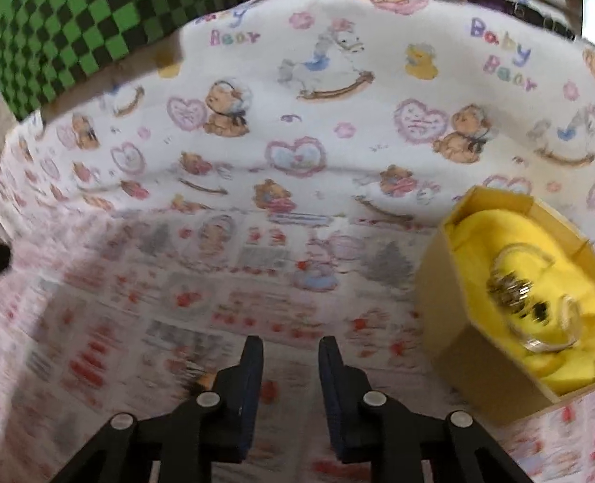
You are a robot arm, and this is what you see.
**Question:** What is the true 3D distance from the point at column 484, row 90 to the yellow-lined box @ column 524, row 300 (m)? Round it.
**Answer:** I'd say 0.10 metres.

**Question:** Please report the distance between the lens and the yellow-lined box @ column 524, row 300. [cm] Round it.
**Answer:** 11 centimetres from the camera.

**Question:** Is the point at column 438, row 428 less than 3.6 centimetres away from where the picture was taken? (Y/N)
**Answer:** N

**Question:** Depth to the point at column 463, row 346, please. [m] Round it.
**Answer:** The point at column 463, row 346 sits about 0.09 metres away.

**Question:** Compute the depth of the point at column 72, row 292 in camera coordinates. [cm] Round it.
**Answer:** That's 19 centimetres.

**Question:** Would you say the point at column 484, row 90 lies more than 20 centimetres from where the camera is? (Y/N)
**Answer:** N

